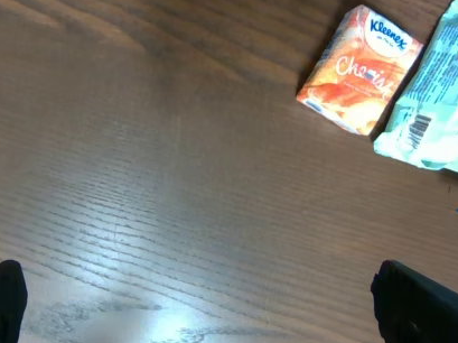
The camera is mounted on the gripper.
### Sorting the green packet at pixel (444, 129) and the orange Kleenex pack by pixel x in ascending order, which comes first, the orange Kleenex pack or the green packet at pixel (444, 129)?
the orange Kleenex pack

### A person stands across from the camera looking straight at it. To that person, is the green packet at pixel (444, 129) on the right or left side of the orange Kleenex pack?
left

